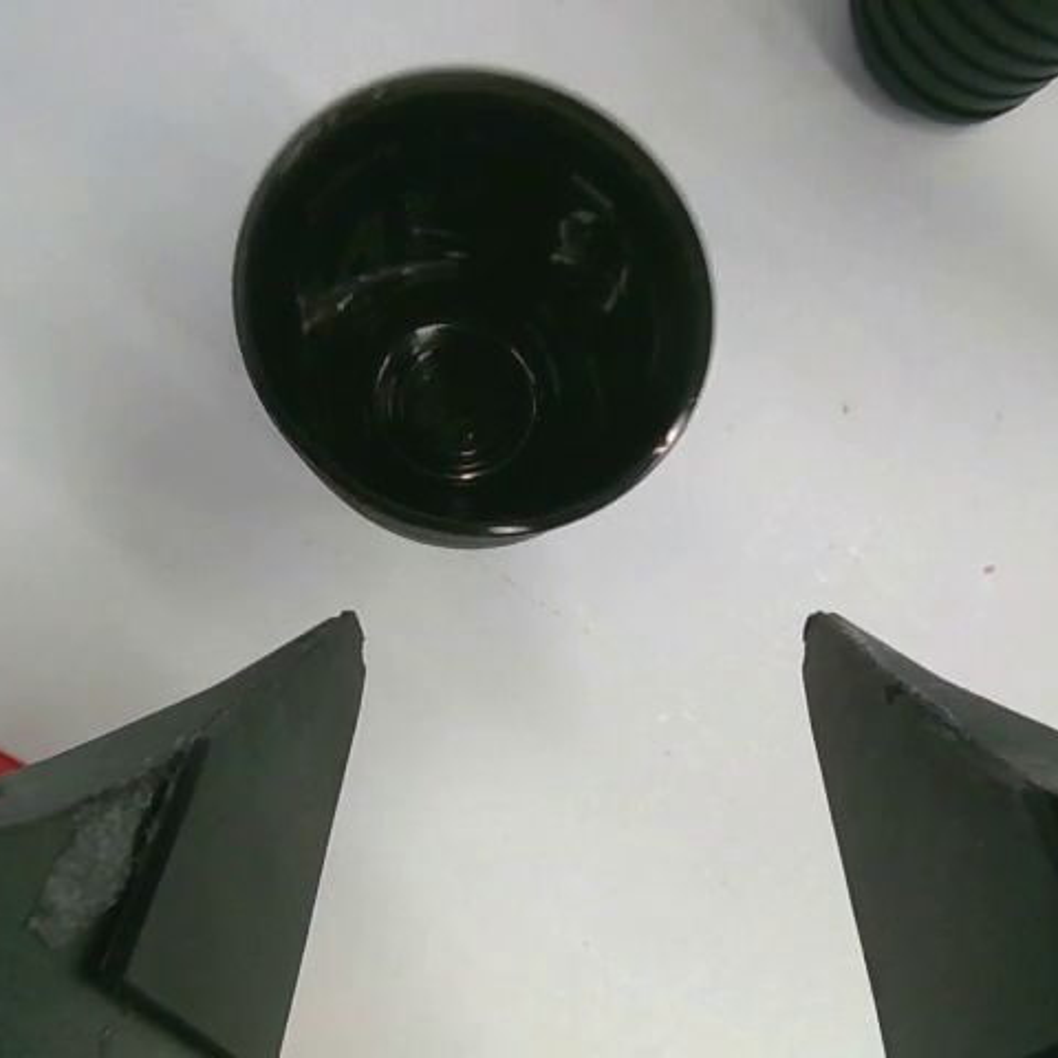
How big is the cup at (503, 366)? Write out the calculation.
True span ≈ 9.0 cm
Edges: (365, 89), (580, 518)
Span in pixels = sqrt((580 - 365)^2 + (518 - 89)^2) = 480 px
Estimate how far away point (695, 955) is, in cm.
30.7
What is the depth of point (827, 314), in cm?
32.9
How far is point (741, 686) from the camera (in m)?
0.315
